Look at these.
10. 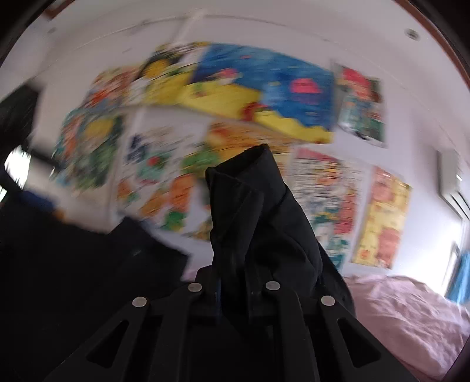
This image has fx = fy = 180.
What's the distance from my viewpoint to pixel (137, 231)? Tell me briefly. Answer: That's 41.8 cm.
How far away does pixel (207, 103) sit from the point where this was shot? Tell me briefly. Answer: Roughly 48.2 cm.
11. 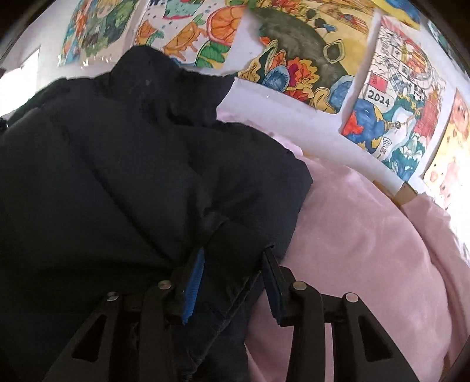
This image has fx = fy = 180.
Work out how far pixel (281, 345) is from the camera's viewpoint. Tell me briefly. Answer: Pixel (281, 345) sits about 8.5 cm away.
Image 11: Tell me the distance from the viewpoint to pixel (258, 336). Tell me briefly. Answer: About 9.3 cm from the camera.
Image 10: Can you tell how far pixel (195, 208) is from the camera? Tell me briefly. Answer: I'd say 52.2 cm.
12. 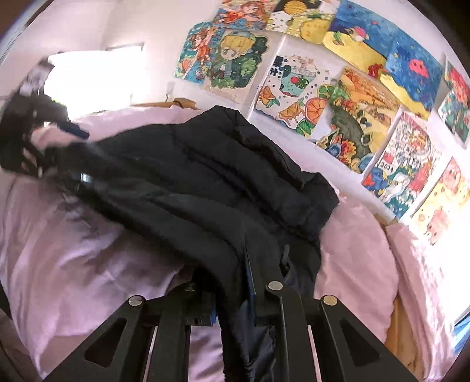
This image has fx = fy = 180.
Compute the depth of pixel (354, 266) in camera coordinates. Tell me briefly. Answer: 29.5 cm, roughly.
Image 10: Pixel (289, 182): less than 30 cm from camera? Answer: no
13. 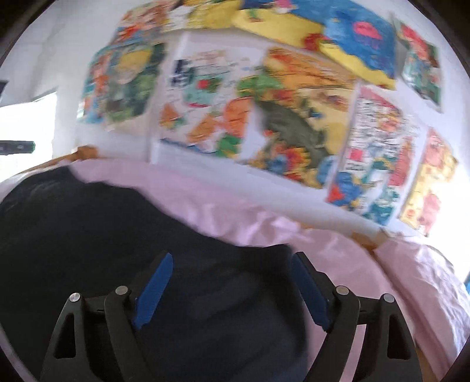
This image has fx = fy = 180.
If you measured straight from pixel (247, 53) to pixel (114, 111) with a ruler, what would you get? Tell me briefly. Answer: I get 50.8 cm.
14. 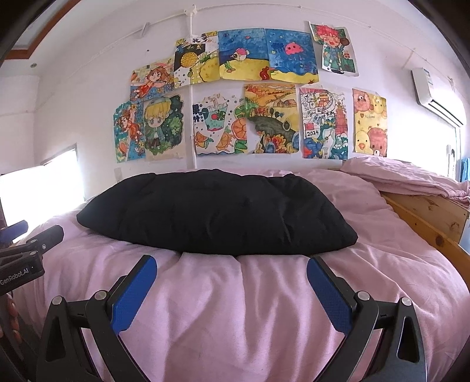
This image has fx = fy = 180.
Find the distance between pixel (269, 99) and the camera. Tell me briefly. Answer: Looks like 74.8 cm.
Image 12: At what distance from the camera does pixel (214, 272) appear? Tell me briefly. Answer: It's 8.8 cm away.
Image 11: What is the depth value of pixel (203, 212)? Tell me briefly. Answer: Roughly 12.1 cm.
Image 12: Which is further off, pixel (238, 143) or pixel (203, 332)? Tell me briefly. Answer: Pixel (238, 143) is more distant.
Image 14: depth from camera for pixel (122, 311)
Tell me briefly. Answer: Maybe 6.3 cm.
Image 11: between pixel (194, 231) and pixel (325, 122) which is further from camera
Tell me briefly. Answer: Pixel (325, 122) is further away.
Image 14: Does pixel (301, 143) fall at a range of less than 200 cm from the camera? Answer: yes
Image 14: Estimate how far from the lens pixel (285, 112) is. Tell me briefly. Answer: 76.0 cm.
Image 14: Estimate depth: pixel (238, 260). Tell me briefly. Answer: 24.8 cm, roughly.
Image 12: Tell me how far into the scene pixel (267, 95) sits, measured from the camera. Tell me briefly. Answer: Its depth is about 61.9 cm.
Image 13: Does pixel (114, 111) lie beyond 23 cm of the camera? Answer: yes
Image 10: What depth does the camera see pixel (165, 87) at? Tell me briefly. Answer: Looks like 47.3 cm.
